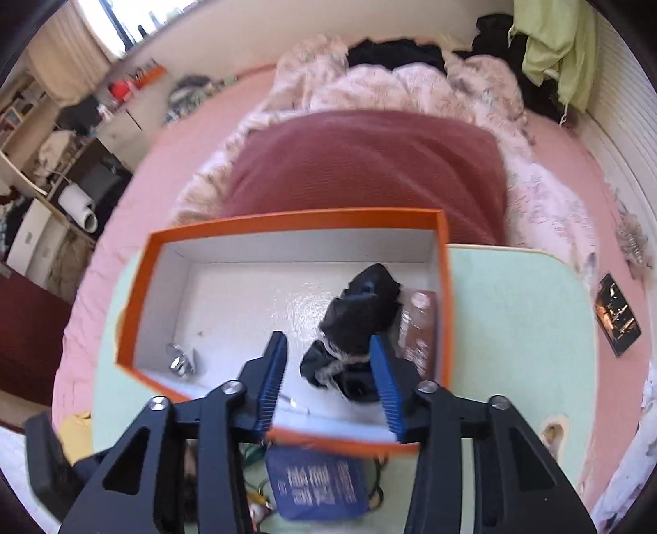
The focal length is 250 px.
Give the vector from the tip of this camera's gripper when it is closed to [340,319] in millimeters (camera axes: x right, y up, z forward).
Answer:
(6, 13, 6)

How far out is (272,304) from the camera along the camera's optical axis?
0.201m

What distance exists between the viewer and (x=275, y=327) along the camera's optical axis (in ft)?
0.632

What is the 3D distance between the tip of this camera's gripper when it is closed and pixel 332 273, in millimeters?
79

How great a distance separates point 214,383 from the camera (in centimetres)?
18.4

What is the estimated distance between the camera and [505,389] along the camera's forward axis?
0.131m

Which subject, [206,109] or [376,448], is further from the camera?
[206,109]

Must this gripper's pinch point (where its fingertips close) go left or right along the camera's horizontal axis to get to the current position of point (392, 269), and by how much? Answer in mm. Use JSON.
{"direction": "right", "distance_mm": 48}

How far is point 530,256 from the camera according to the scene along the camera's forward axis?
0.528 ft

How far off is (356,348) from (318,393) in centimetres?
5.5

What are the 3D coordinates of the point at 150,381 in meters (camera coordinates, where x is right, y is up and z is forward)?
(-0.124, -0.075, 0.136)

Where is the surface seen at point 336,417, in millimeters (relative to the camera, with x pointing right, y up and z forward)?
(7, -97, 153)

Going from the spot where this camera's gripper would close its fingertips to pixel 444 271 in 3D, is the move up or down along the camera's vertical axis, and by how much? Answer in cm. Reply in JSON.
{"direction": "up", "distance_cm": 3.9}

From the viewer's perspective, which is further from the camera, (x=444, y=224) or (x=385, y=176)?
(x=385, y=176)

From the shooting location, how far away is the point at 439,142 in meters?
0.206

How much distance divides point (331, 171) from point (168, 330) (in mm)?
213

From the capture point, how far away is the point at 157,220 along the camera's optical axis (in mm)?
615

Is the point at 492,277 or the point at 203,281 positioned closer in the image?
the point at 492,277

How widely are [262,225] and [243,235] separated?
0.90 inches

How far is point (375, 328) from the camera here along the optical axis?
0.134m

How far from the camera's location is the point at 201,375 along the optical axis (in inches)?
7.48

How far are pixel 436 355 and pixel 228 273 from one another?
0.190m

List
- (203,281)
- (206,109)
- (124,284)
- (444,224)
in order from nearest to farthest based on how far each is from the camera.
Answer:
(444,224)
(203,281)
(124,284)
(206,109)

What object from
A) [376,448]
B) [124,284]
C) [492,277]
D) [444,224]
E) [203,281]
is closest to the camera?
[376,448]

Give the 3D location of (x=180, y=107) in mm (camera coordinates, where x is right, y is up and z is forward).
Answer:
(-784, 902, 964)

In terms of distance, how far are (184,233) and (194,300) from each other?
0.235 feet

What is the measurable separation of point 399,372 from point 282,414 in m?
0.104
